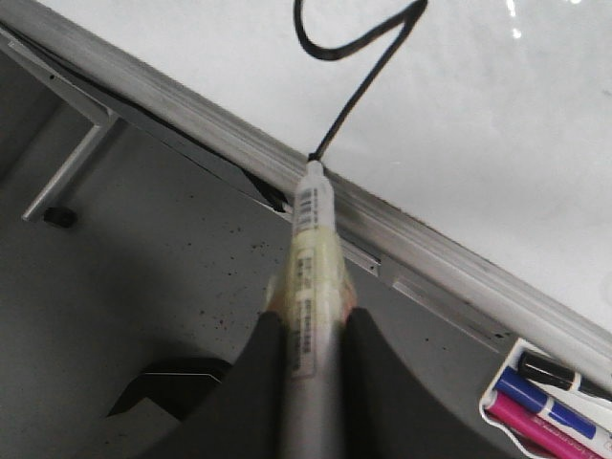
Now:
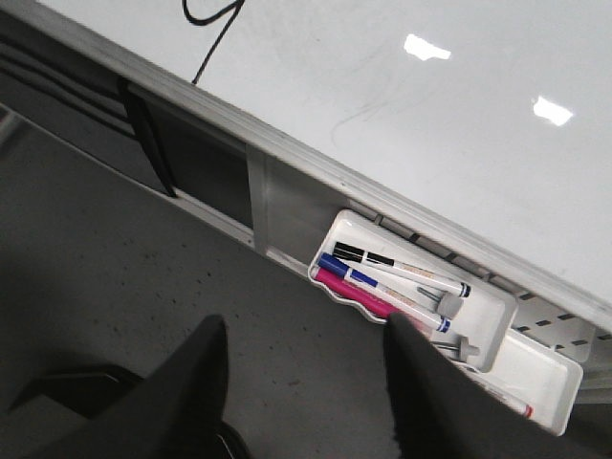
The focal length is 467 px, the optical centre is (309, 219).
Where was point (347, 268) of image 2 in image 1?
[545, 399]
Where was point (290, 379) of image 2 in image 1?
hidden
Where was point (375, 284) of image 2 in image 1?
[591, 433]
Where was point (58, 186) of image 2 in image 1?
[165, 166]
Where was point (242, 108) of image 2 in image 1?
[402, 208]
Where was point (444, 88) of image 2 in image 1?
out of view
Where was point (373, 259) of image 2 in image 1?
[591, 390]
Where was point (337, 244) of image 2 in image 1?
[526, 356]
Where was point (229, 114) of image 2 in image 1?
[377, 215]
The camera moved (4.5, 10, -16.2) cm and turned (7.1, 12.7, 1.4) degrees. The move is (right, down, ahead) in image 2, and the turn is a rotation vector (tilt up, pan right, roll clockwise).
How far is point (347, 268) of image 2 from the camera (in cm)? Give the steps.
Match in image 1: (545, 399)
Lens distortion: small
With the camera's turn undone = (545, 399) rotated by (-7.1, -12.7, -1.4) degrees = (440, 446)
Disparity in y = 446 - 268 = 178 px
Pixels from centre = 446 - 219 = 227 px
Depth = (focal length * move down - pixels from centre * move ahead) / disparity = (467 * 10 - 227 * (-16.2)) / 178 = (4670 - (-3677.4)) / 178 = 8347.4 / 178 = 46.9 cm
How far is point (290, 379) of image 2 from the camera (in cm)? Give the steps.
Match in image 1: hidden, so can't triangulate
Depth by eye ≈ 106.5 cm
